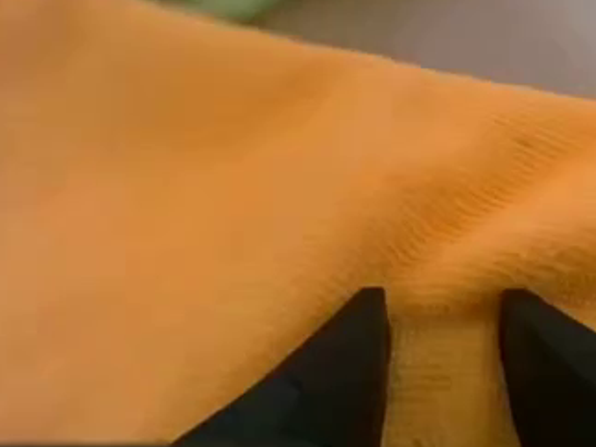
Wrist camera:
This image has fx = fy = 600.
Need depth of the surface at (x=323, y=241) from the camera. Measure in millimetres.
Maybe 112 mm.
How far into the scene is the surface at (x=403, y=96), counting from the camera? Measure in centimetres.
Close to 12.2 cm.
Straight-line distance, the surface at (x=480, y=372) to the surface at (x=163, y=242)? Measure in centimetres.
About 6.8 cm.
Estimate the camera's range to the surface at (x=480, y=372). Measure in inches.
Estimated at 3.8 in.
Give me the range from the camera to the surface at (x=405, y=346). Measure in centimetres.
Looks like 10.2 cm.
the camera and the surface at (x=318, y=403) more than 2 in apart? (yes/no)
Yes
